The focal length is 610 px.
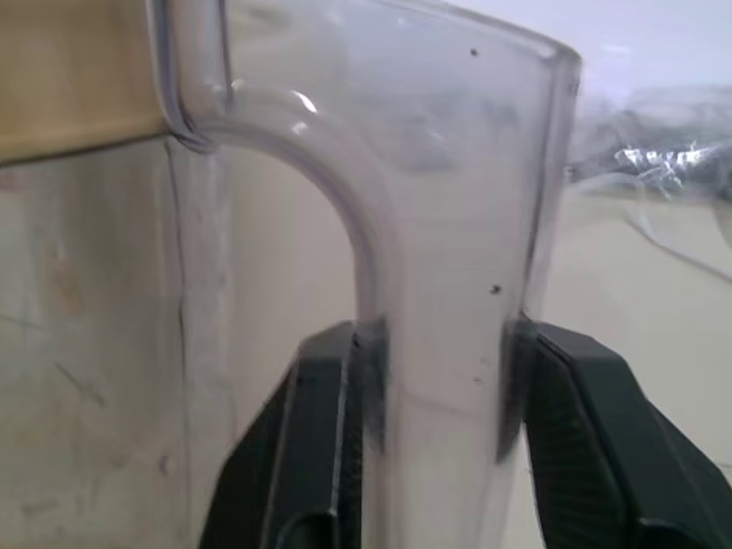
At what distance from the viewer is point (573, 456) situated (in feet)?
0.23

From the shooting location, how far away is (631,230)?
406 millimetres

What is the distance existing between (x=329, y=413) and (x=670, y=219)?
1.346 feet

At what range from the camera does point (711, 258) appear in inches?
14.97

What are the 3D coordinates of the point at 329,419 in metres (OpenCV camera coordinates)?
(-0.004, 0.016, 0.068)

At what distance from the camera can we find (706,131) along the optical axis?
1.485 ft

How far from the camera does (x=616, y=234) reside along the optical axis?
399 millimetres

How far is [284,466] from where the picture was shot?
0.06m

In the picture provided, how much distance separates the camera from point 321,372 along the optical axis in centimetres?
7.6

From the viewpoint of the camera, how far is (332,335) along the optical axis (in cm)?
8.6

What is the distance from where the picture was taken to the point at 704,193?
439mm

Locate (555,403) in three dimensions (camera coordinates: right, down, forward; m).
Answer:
(0.024, 0.016, 0.077)

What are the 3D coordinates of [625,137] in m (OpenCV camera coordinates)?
(0.193, -0.102, 0.468)
